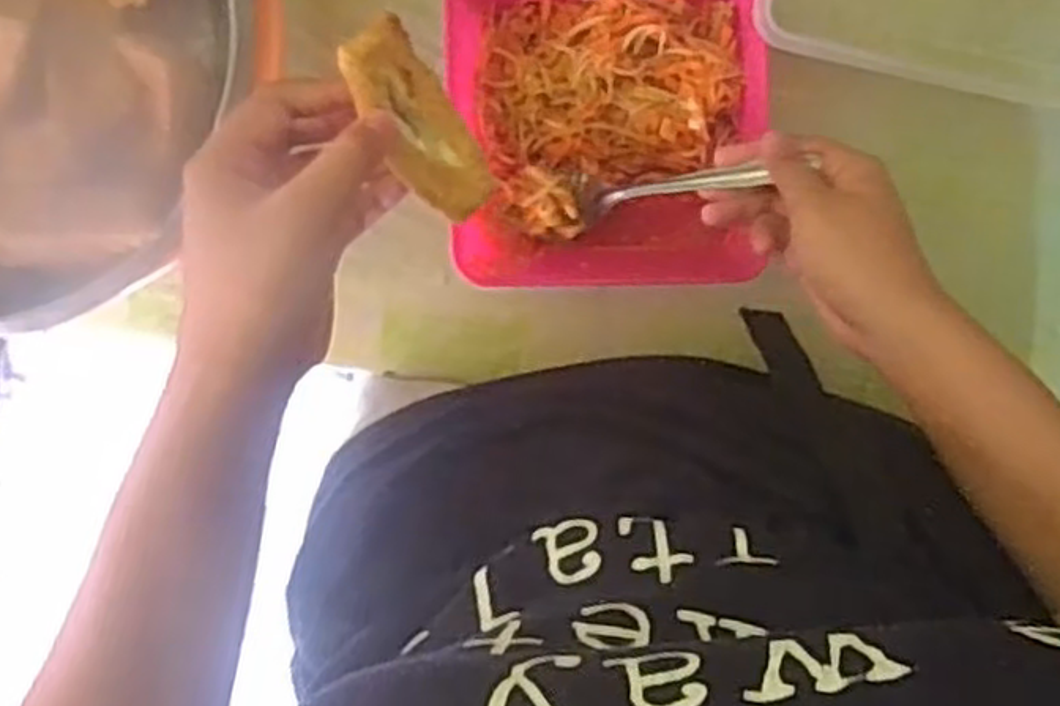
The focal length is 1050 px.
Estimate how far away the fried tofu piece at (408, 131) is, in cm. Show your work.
Opposite edges: (359, 34), (471, 217)
Physical size ≈ 8.5 cm
Apparent size = √((471 − 359)² + (217 − 34)²) = 215 px
Distance from the camera = focal length × physical size ÷ apparent size = 1050 × 8.5 ÷ 215 = 41.5 cm
